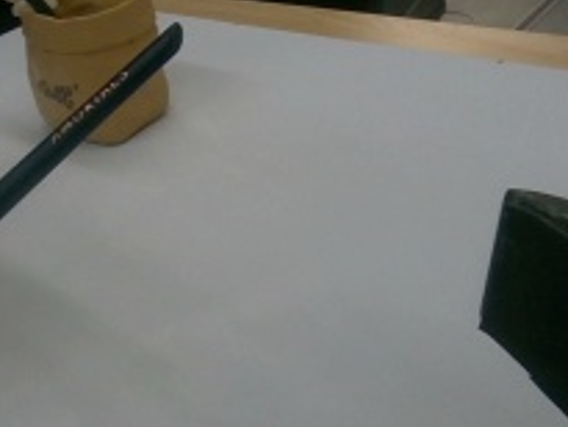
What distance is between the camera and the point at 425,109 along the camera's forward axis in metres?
0.351

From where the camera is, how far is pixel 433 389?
202mm

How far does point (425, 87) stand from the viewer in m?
0.372

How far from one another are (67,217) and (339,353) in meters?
0.153

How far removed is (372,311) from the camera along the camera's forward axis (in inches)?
9.09

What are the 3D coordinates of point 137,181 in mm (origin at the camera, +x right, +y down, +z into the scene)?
(-78, -17, 311)

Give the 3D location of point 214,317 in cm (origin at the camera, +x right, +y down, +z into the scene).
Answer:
(-2.7, 4.0, 23.1)

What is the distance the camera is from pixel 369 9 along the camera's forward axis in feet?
5.052

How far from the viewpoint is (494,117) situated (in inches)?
13.31

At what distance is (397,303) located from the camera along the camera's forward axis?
0.767 feet

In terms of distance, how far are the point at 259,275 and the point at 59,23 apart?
16.9 cm

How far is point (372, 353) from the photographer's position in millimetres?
215

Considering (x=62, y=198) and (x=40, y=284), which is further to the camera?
(x=62, y=198)

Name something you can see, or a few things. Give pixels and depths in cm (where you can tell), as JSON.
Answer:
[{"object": "cup", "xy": [92, 56], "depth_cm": 31.0}, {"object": "pencil", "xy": [76, 131]}]

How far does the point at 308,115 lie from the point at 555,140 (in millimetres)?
124

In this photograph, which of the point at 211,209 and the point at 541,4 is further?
the point at 541,4

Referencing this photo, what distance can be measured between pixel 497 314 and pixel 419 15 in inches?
77.86

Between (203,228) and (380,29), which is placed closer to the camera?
(203,228)
